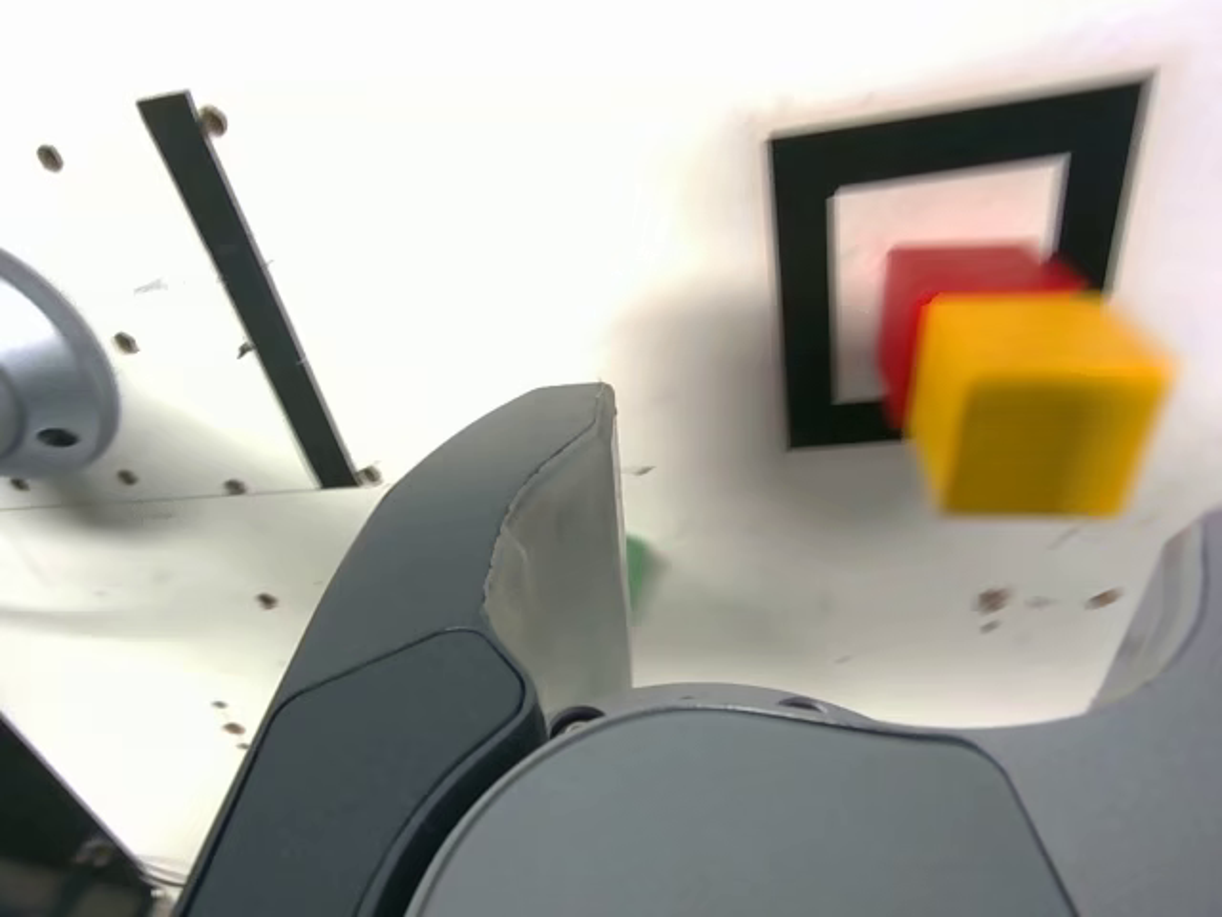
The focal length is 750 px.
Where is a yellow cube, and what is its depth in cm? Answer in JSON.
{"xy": [1037, 396], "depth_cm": 15.6}
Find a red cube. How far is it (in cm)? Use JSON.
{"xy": [923, 272], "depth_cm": 20.2}
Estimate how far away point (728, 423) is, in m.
0.263
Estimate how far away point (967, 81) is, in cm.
19.6
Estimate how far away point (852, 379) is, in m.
0.247
